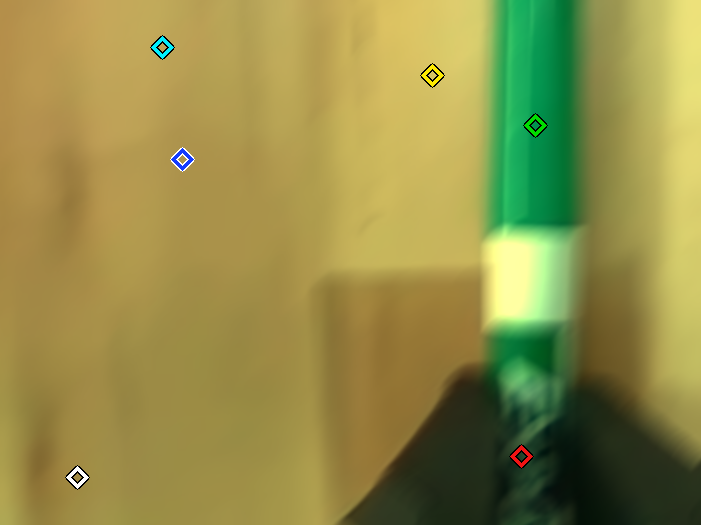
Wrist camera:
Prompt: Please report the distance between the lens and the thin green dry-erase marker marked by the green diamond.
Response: 79 mm.

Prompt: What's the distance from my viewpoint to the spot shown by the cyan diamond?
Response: 83 mm.

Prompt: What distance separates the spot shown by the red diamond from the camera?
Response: 82 mm.

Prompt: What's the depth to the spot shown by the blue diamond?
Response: 84 mm.

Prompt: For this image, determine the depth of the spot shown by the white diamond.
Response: 88 mm.

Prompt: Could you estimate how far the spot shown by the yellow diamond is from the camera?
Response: 81 mm.

